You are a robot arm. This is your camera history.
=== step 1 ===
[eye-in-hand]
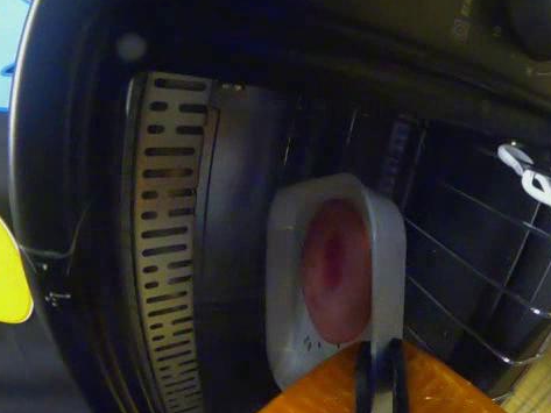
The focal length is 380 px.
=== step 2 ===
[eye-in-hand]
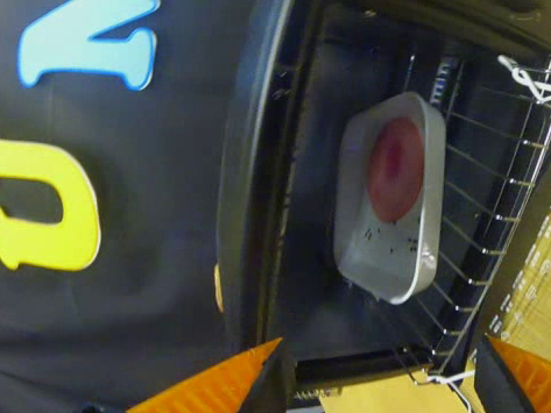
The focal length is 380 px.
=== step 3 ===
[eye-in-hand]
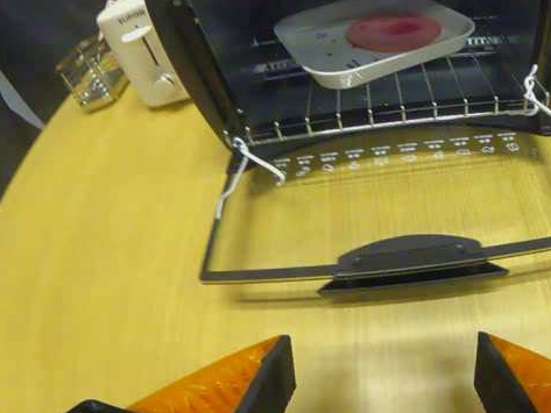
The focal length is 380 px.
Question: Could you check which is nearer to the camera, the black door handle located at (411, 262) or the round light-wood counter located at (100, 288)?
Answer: the black door handle

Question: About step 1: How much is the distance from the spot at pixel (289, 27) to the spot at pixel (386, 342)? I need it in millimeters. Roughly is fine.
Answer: 121 mm

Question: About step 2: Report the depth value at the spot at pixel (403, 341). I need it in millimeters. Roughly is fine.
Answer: 274 mm

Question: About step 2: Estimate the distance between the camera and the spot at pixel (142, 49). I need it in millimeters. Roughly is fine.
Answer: 543 mm

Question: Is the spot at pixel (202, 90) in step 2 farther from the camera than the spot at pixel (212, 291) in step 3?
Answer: yes

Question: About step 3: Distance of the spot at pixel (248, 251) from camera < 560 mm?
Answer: yes

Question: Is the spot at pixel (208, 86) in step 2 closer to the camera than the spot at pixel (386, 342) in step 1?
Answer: no

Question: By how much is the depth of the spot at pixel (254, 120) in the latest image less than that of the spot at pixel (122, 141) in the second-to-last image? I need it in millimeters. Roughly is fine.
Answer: 298 mm

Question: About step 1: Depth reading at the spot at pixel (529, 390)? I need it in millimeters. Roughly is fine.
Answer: 135 mm

